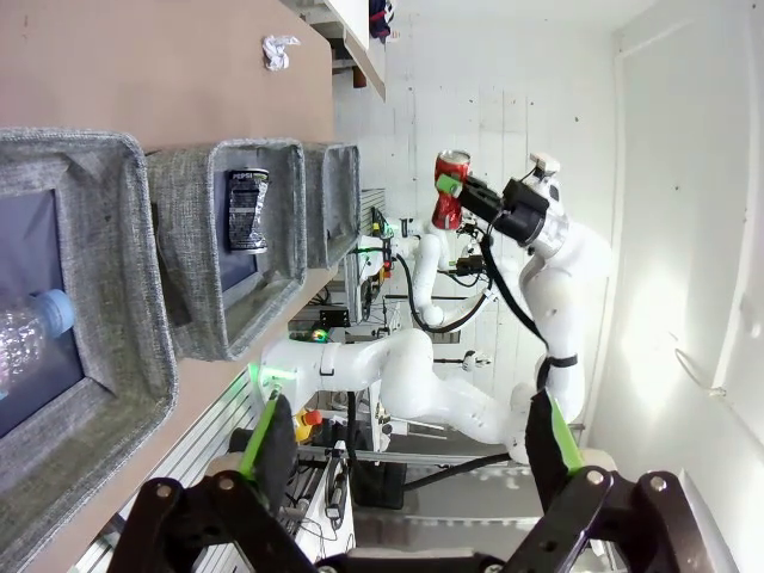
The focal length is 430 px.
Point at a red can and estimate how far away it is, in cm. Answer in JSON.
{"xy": [451, 161], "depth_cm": 62.0}
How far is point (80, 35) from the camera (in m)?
0.25
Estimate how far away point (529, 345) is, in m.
3.51
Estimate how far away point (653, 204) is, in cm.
249.8
